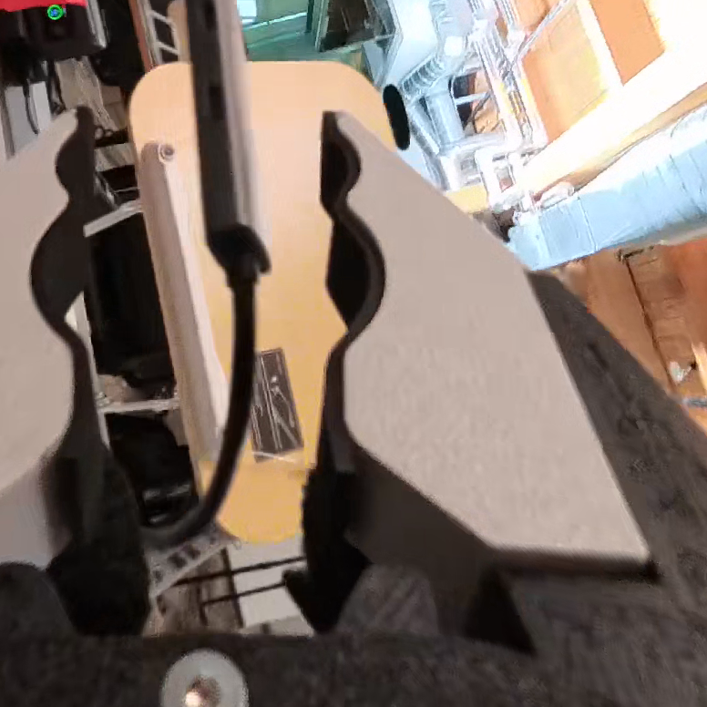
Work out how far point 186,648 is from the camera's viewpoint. 2.3 inches
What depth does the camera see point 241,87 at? 4.9 inches
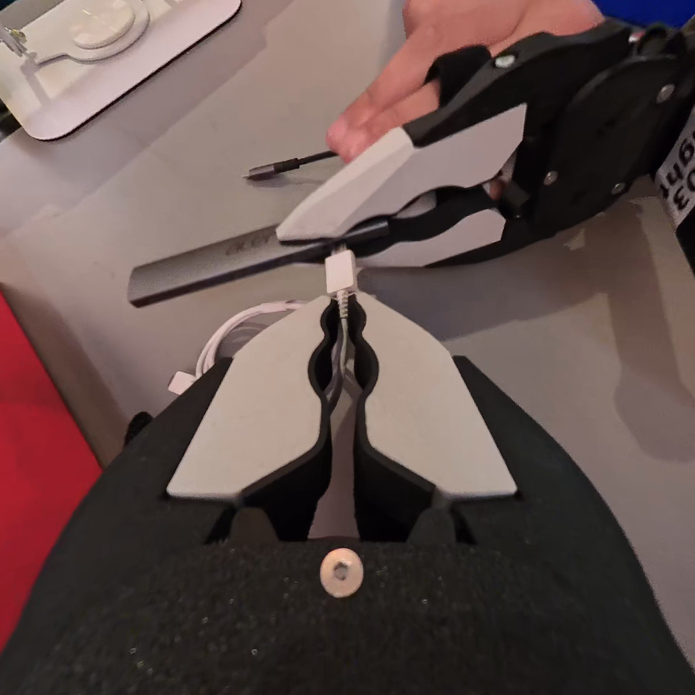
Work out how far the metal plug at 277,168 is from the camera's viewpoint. 9.6 inches
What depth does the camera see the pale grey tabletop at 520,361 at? 7.6 inches
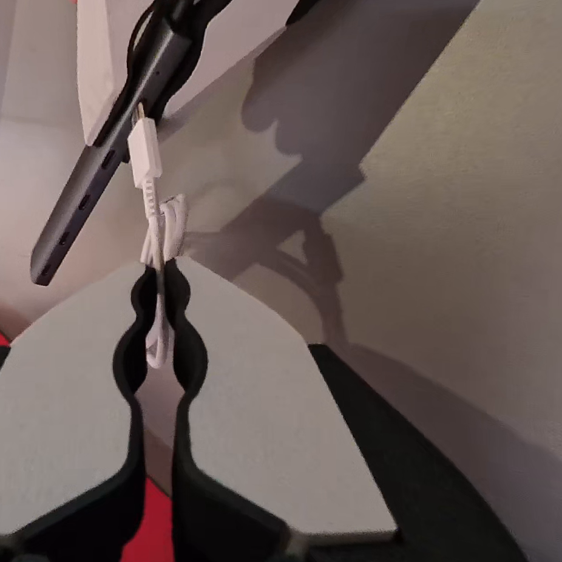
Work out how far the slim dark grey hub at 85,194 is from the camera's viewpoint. 6.4 inches
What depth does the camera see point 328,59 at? 8.1 inches
